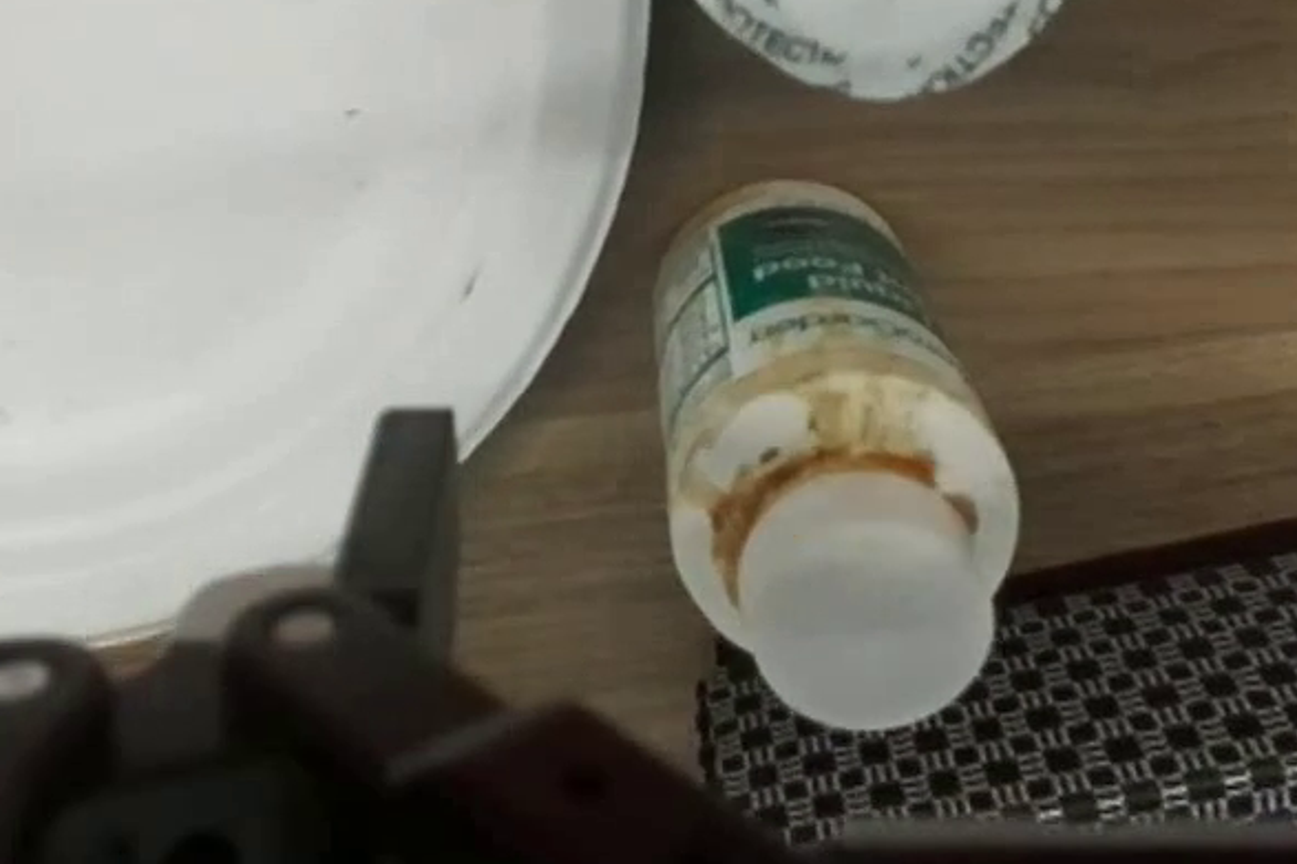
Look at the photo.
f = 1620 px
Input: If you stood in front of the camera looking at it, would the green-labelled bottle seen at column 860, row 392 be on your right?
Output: no
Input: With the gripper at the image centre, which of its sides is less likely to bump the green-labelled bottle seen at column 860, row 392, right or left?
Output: left
